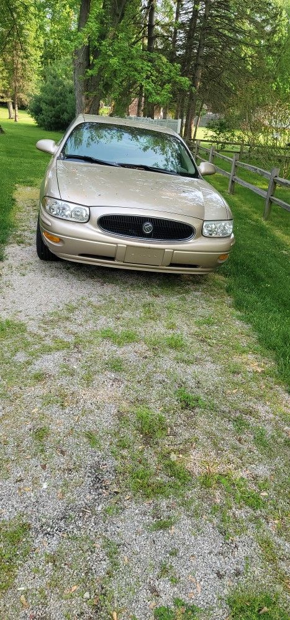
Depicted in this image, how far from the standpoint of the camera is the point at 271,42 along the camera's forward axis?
18172mm

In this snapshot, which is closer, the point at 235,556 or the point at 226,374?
the point at 235,556

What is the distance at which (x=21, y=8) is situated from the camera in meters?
15.3

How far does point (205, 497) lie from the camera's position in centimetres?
212

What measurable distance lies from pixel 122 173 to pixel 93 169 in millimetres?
312

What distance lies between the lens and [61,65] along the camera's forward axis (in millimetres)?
16672

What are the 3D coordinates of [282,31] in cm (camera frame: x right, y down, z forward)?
(615, -1246, 1842)

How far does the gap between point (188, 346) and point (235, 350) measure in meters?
0.41

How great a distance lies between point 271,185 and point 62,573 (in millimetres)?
8604

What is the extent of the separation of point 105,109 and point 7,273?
39.2 meters

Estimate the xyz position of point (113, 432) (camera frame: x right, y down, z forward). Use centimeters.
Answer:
(-19, 73, 246)

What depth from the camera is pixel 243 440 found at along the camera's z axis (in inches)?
100

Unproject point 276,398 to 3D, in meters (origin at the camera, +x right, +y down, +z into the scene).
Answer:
(0.94, 0.64, 2.97)

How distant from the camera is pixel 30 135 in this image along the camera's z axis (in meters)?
24.2

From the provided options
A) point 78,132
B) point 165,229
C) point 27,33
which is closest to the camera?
point 165,229

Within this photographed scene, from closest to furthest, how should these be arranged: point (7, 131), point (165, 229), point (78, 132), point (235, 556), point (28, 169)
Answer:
point (235, 556) → point (165, 229) → point (78, 132) → point (28, 169) → point (7, 131)

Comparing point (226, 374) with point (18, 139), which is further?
point (18, 139)

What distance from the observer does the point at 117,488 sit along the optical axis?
2.10 meters

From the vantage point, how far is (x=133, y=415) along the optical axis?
261 cm

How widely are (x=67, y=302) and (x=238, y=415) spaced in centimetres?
200

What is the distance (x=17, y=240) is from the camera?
5.55 m

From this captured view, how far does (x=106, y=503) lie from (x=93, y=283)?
2.76 m

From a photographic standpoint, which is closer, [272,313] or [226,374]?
[226,374]
